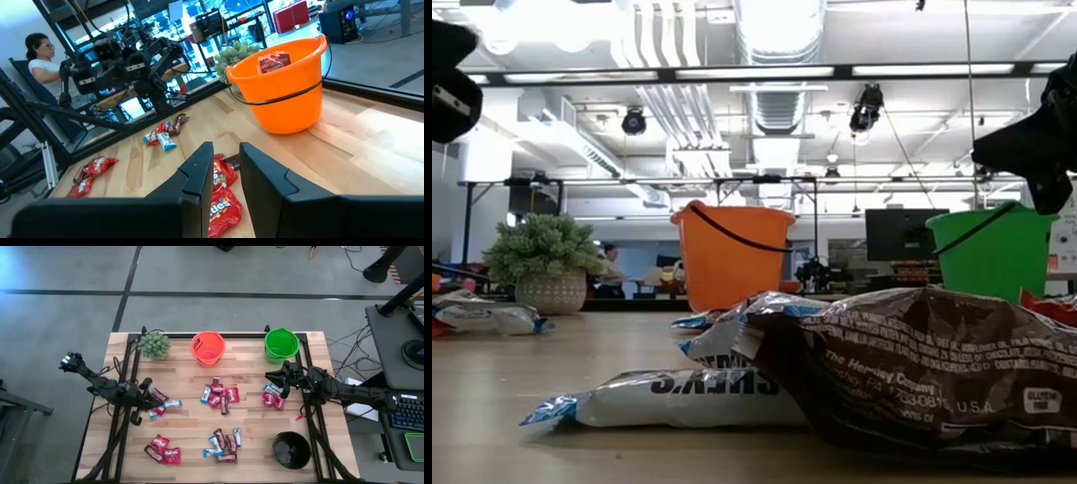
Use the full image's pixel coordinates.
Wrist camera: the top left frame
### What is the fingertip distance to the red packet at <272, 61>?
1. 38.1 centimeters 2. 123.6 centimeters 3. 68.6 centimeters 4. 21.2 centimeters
1

